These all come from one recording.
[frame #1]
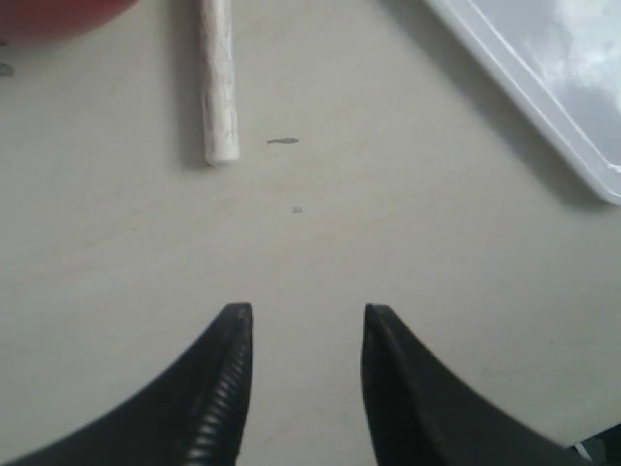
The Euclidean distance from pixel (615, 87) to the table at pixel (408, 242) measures 12.9 cm.
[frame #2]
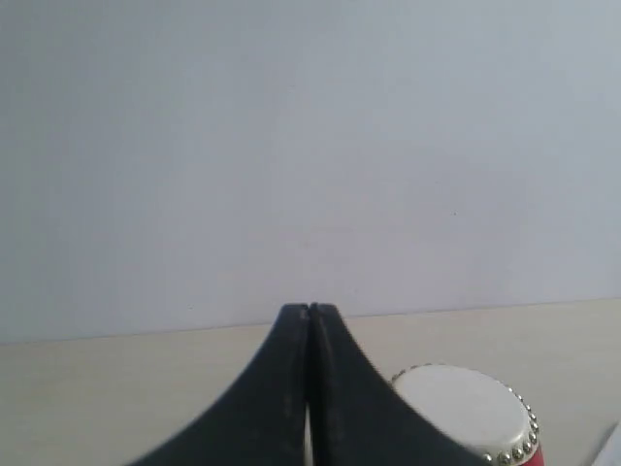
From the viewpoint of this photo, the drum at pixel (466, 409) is 38.2 cm away.
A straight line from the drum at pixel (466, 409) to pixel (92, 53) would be 55.3 cm long.
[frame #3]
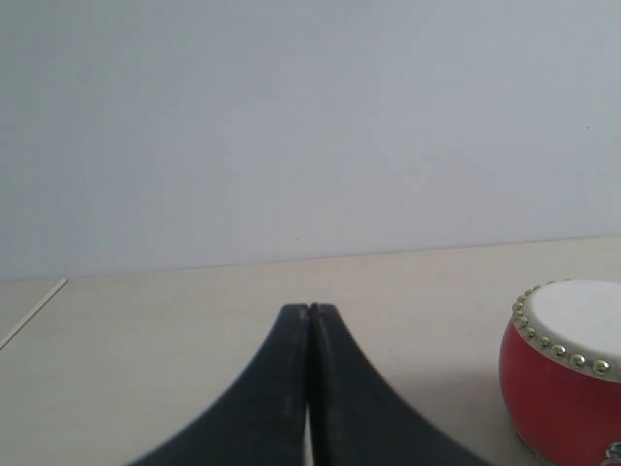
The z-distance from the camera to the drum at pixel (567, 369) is 30.9 cm.
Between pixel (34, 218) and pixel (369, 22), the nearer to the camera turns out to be pixel (369, 22).
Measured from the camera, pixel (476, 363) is 46.6 cm away.
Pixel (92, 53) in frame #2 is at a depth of 57.8 cm.
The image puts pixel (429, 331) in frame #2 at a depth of 72.8 cm.
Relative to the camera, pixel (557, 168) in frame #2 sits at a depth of 75.0 cm.
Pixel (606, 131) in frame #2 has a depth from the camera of 74.7 cm.
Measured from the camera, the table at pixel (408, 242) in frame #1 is 23.0 cm away.
